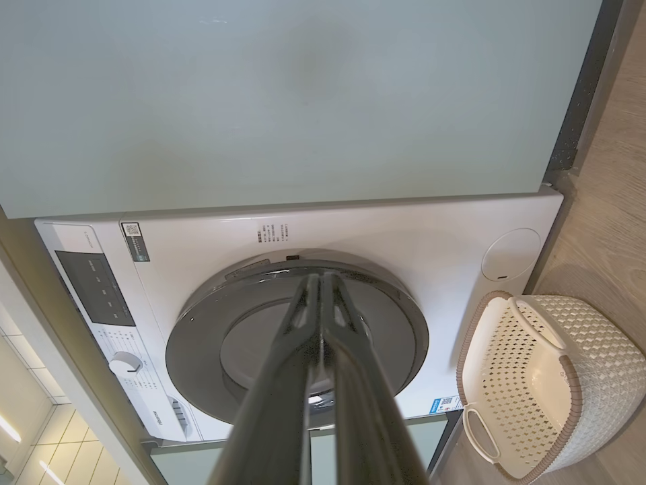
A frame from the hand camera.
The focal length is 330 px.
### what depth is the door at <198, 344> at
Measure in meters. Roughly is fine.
Approx. 0.54 meters.

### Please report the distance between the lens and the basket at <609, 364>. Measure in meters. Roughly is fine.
Approx. 0.40 meters.

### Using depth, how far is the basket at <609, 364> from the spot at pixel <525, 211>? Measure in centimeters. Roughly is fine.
Approx. 24 centimeters.

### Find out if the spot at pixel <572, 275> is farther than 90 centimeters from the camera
No.

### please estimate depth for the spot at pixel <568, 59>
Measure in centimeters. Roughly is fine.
Approx. 41 centimeters.

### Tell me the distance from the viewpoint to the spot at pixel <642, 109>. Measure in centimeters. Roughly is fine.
Approx. 41 centimeters.

